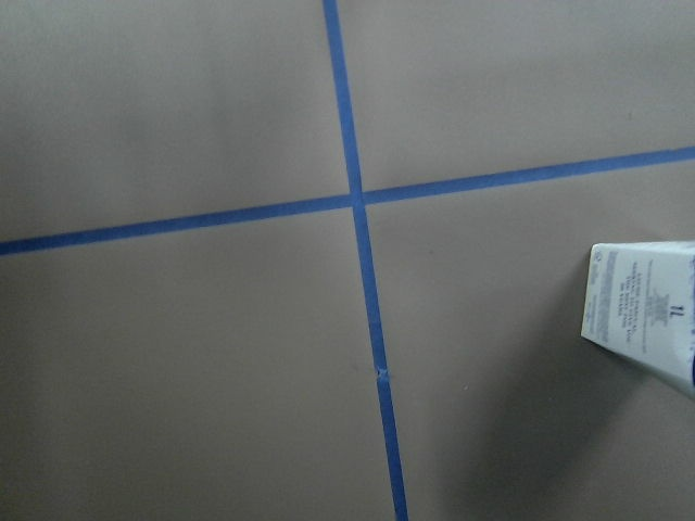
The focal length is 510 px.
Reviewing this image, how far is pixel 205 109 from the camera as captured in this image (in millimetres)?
359

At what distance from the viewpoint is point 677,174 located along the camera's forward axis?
0.368 m

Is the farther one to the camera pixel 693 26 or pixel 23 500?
pixel 23 500

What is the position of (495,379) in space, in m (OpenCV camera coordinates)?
(0.112, 0.088, 0.382)

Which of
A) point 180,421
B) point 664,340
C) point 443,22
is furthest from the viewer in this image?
point 180,421

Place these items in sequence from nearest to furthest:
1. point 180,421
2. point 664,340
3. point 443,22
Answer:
point 664,340 → point 443,22 → point 180,421

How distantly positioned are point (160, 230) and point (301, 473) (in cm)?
21.1

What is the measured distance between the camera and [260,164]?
36.3 cm

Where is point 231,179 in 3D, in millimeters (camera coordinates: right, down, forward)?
(-84, -60, 364)

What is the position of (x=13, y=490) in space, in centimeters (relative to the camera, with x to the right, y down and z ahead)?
(-25.6, 17.4, 38.4)

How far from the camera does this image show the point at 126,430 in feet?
1.250

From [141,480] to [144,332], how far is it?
0.115 meters

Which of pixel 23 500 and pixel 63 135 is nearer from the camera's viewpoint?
pixel 63 135

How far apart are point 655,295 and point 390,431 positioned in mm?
204

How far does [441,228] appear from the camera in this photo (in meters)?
0.370

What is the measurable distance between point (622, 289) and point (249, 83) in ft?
0.954

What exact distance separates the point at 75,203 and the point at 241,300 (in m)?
0.138

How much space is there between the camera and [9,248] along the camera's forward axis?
1.202 ft

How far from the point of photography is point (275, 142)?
1.188 feet

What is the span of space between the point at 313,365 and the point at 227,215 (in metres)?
0.128

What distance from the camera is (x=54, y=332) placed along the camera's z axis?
0.373 metres

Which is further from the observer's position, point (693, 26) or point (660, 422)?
point (660, 422)

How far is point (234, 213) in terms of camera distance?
1.203 feet
